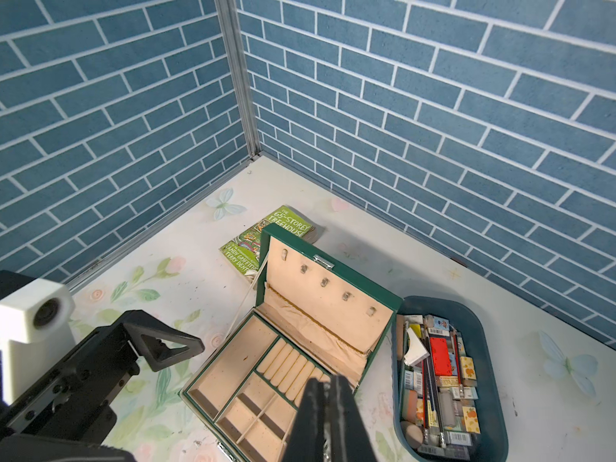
Camera distance of the point at x=320, y=324? Report lengths in inches.
17.4

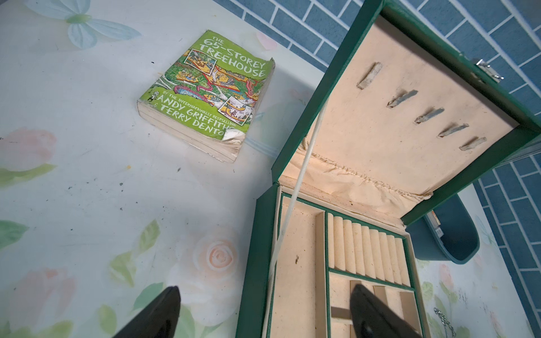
Camera distance of the point at x=243, y=90? Report lengths in inches.
11.5

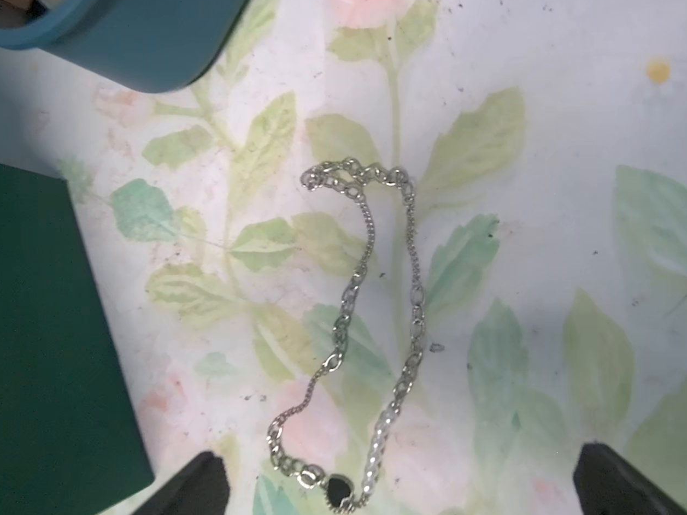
Camera distance of the point at x=494, y=361? Report lengths in inches.
5.3

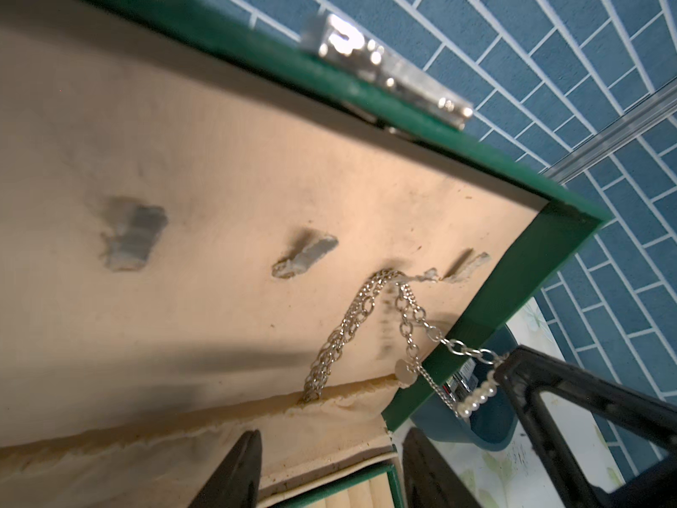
Camera distance of the point at x=341, y=194? Report lengths in inches.
3.2

